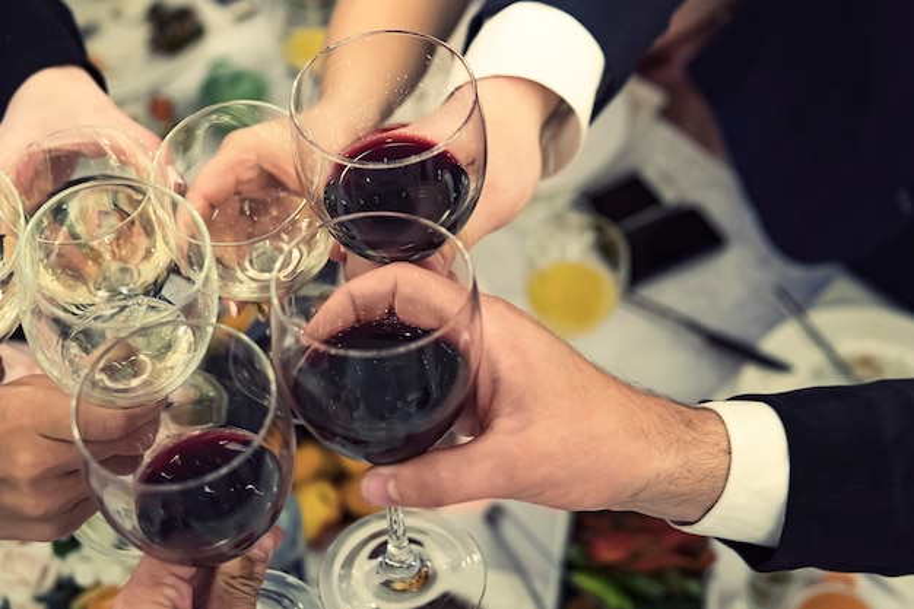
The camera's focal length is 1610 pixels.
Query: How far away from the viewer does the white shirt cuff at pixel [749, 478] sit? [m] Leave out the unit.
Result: 0.817
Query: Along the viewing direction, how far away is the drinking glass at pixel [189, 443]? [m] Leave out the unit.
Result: 0.757
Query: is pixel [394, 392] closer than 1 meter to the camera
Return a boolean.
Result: true
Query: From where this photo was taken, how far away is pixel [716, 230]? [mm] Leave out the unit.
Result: 1102
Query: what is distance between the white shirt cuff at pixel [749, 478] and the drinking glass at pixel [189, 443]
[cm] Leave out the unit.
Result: 28.2
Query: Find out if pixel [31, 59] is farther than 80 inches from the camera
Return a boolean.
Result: false
